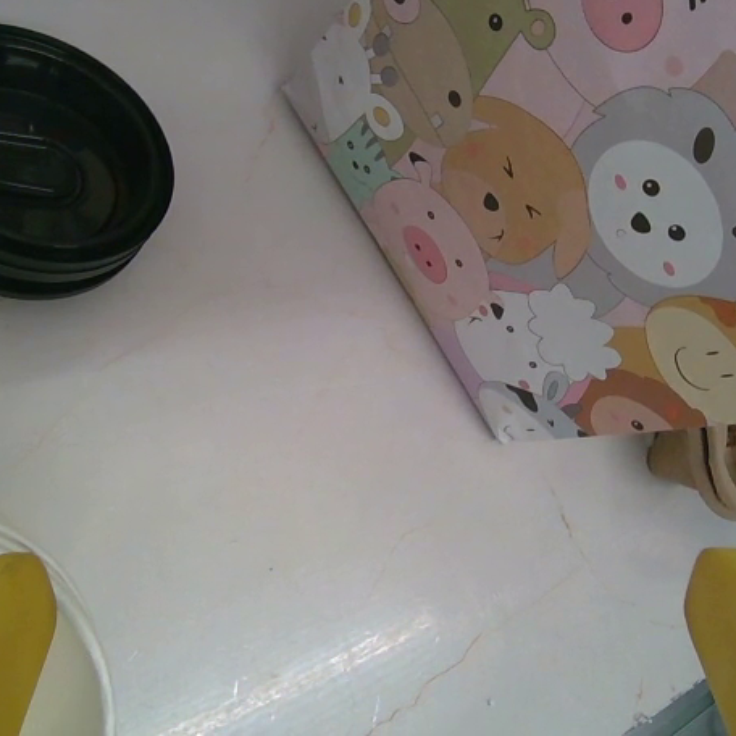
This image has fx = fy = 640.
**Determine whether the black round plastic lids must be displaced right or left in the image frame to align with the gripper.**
Right.

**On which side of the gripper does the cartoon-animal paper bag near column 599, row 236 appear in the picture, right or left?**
Right.

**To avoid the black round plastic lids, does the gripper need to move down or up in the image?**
Down.

